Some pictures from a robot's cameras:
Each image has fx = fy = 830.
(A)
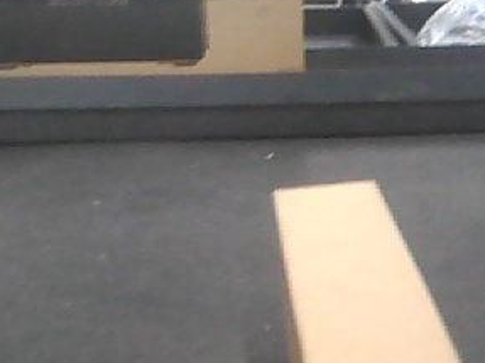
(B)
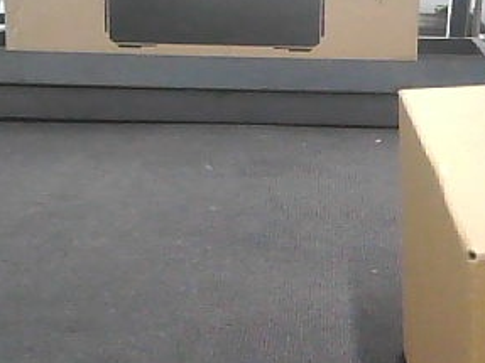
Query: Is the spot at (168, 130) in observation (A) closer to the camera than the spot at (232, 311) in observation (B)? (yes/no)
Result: no
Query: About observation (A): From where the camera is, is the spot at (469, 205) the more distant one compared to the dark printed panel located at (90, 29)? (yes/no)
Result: no
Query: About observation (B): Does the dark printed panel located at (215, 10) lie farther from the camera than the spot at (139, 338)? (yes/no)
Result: yes
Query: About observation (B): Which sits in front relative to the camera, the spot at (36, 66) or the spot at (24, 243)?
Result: the spot at (24, 243)
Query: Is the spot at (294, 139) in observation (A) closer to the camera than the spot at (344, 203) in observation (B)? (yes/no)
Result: no
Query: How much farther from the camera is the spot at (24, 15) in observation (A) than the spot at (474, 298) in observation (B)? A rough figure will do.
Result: 0.71 meters
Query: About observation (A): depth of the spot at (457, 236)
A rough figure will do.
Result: approximately 0.70 meters
